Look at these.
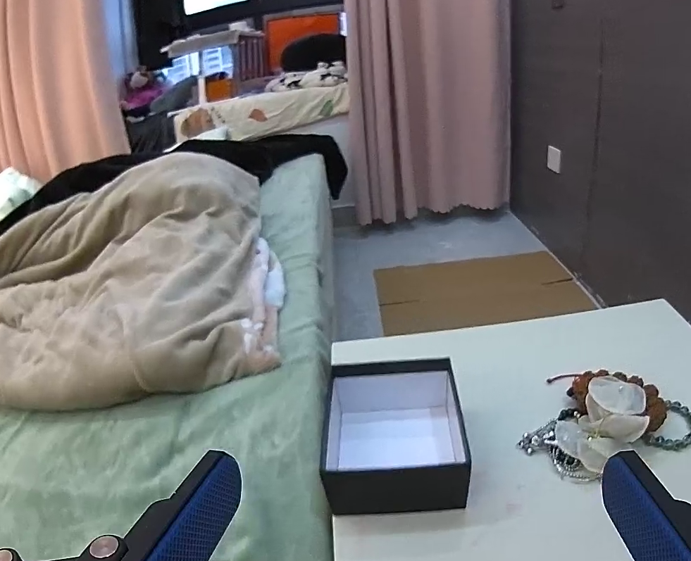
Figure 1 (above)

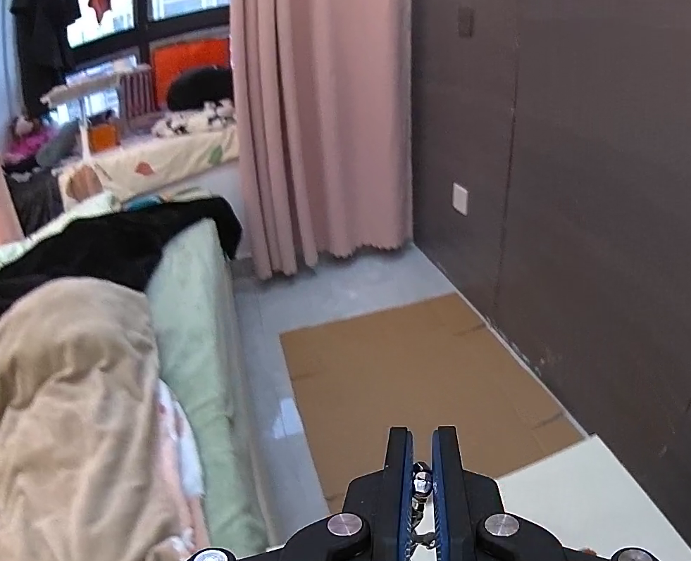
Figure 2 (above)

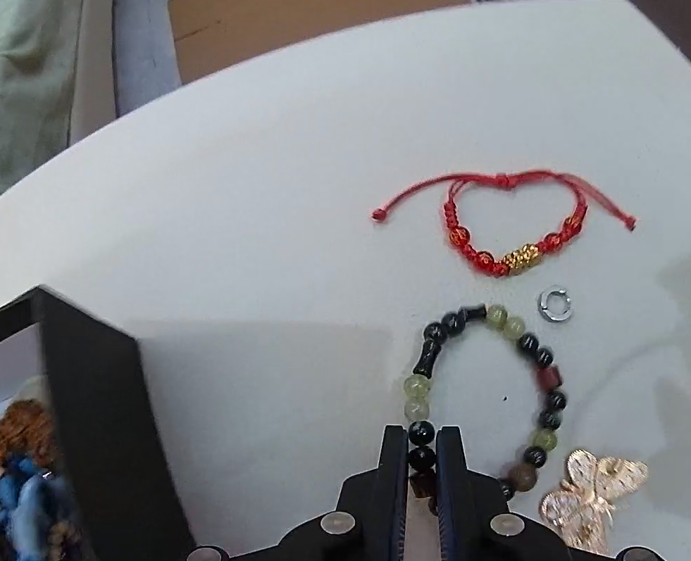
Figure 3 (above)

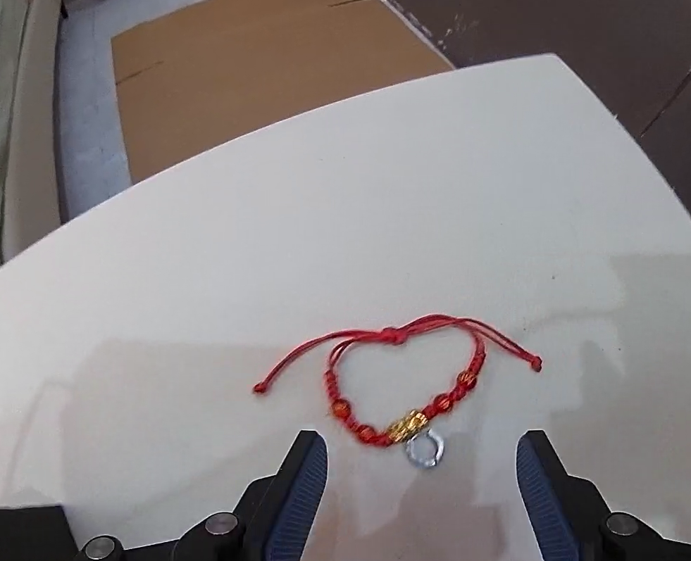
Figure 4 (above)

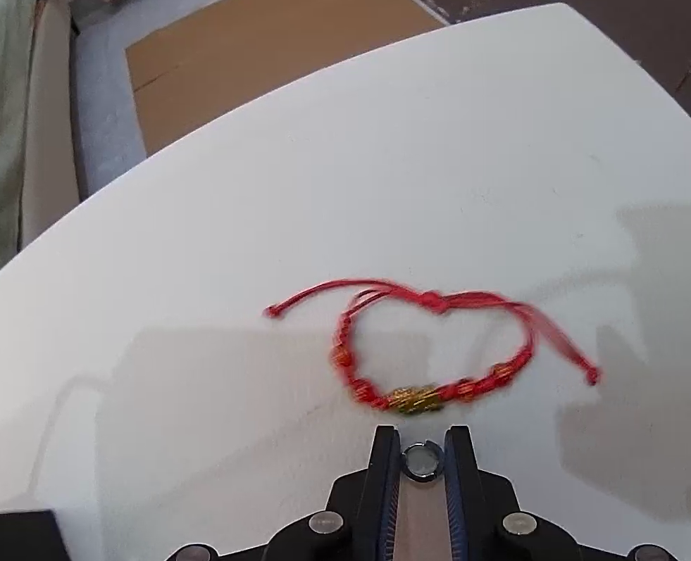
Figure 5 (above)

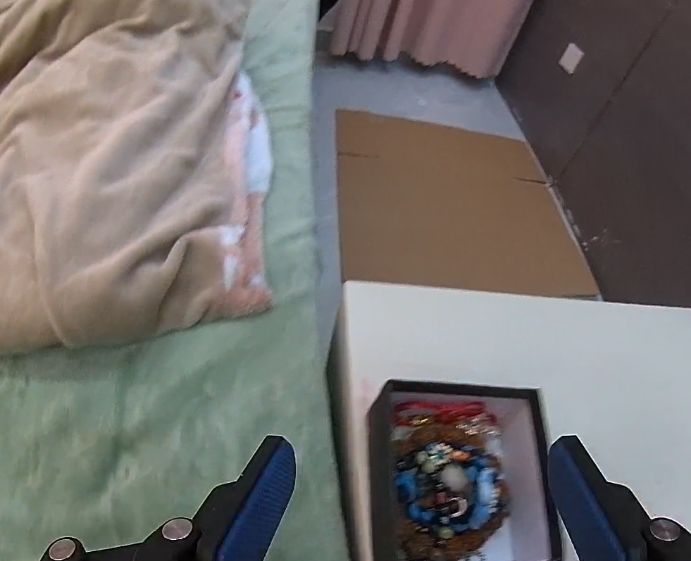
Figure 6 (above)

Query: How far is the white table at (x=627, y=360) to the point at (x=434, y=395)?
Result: around 244 mm
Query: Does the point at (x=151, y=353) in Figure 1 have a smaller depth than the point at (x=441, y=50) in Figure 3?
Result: no
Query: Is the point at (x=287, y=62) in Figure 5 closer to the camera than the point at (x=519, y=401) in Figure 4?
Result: no
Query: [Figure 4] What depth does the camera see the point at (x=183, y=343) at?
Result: around 158 mm
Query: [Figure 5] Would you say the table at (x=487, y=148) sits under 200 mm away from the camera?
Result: yes
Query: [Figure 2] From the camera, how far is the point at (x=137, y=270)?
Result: around 983 mm
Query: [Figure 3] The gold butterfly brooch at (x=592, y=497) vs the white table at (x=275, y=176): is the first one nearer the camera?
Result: yes
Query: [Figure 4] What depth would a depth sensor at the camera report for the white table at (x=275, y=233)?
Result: around 176 mm
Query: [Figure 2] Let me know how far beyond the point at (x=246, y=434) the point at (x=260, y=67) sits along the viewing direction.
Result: around 621 mm
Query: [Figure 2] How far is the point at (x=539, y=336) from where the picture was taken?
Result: around 1143 mm
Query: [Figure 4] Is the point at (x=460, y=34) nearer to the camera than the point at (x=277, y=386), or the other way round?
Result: the point at (x=277, y=386)
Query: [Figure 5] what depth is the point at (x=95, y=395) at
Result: around 140 mm
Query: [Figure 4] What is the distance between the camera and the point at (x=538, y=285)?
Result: around 167 mm
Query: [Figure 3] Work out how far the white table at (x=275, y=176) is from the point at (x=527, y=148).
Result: around 105 mm
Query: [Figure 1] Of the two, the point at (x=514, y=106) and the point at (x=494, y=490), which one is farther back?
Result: the point at (x=514, y=106)
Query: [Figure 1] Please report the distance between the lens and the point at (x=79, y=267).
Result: around 681 mm
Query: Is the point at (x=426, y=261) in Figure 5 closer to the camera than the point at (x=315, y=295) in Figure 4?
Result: yes
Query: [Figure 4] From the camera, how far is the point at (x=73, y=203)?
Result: around 716 mm
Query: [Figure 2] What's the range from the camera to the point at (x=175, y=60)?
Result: around 2013 mm
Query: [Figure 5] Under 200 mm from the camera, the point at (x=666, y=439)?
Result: yes
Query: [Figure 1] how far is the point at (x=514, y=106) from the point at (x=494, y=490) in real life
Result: around 1793 mm
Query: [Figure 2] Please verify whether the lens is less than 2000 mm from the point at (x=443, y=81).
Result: yes
